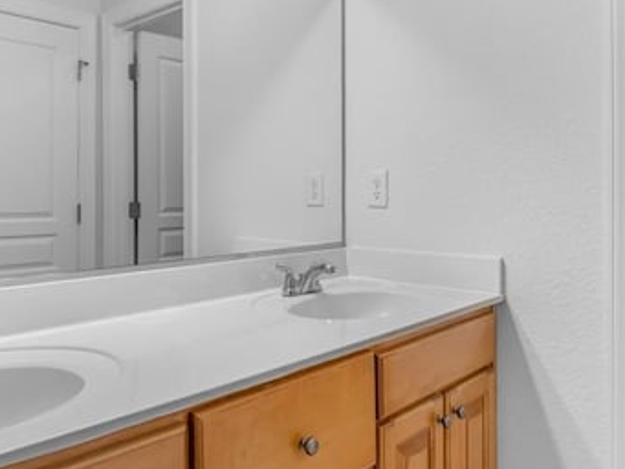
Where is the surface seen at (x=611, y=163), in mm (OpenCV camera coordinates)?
(668, -161, 1332)

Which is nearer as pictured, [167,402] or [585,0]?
[167,402]

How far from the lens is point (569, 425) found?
144 cm

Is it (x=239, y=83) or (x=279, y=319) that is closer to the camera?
(x=279, y=319)

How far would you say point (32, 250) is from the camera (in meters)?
1.14

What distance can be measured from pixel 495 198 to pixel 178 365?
954 mm

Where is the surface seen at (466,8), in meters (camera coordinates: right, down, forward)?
(0.41, -0.60, 1.53)

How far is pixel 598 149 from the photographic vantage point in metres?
1.35

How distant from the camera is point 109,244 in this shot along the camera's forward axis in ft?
4.12

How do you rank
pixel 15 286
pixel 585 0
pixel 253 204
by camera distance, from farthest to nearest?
pixel 253 204
pixel 585 0
pixel 15 286

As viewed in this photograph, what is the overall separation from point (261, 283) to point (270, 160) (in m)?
0.36

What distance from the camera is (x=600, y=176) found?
4.44 ft

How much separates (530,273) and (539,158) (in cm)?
28

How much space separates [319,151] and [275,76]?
263mm

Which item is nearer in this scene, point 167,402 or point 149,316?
point 167,402

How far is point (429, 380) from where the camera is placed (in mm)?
1249

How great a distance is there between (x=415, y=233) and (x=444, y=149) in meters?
0.25

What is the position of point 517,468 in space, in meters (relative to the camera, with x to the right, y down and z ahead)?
(0.51, 0.58, 1.53)

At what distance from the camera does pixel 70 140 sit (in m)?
1.18

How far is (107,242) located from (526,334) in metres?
1.03

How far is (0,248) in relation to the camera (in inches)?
43.0

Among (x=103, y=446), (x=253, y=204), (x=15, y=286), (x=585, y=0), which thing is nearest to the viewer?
(x=103, y=446)

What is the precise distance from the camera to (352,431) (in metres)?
1.07
